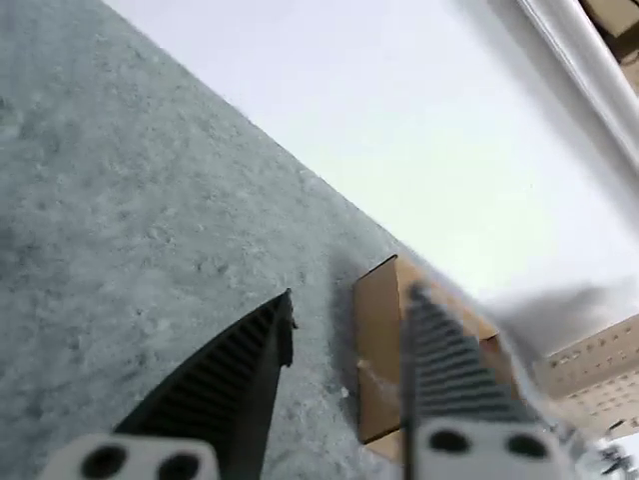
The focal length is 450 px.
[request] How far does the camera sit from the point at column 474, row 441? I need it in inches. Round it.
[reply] ~3 inches
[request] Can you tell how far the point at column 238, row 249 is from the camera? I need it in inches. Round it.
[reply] ~13 inches
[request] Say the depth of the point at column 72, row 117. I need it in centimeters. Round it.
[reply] ~28 centimeters
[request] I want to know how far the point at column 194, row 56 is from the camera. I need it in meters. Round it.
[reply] ~0.41 meters
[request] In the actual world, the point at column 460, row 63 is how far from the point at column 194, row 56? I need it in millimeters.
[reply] ~241 millimeters
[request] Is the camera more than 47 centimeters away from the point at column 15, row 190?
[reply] no
